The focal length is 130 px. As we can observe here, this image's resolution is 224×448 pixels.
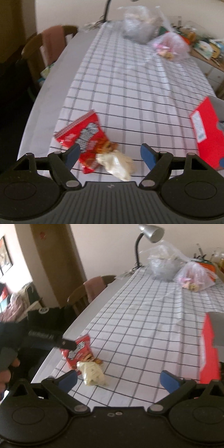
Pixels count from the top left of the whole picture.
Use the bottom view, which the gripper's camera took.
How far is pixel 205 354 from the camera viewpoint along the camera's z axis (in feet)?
0.760

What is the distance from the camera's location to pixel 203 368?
22.2cm

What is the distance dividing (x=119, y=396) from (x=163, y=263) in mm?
713

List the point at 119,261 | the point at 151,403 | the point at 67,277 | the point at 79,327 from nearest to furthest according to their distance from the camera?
the point at 151,403 → the point at 79,327 → the point at 119,261 → the point at 67,277

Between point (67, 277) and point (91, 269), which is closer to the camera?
point (91, 269)

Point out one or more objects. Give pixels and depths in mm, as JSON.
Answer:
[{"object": "desk lamp", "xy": [149, 234], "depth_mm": 586}, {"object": "wooden chair", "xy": [79, 293], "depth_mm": 858}, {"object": "open red box", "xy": [210, 351], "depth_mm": 199}]

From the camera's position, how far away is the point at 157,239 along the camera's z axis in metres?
0.637

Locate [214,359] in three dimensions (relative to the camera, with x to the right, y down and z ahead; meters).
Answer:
(0.177, 0.038, 0.167)

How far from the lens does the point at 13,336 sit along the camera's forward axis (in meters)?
0.118

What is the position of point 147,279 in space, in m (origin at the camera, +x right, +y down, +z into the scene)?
(0.229, -0.373, 0.762)

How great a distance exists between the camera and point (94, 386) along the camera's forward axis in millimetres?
302

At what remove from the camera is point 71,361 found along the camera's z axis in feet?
1.095

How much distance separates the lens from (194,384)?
0.230ft

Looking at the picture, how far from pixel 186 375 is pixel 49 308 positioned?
0.846 metres

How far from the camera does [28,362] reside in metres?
0.603

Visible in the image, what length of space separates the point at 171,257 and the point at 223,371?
675 mm

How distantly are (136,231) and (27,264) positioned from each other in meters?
1.633

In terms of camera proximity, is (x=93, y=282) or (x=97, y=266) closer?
(x=93, y=282)
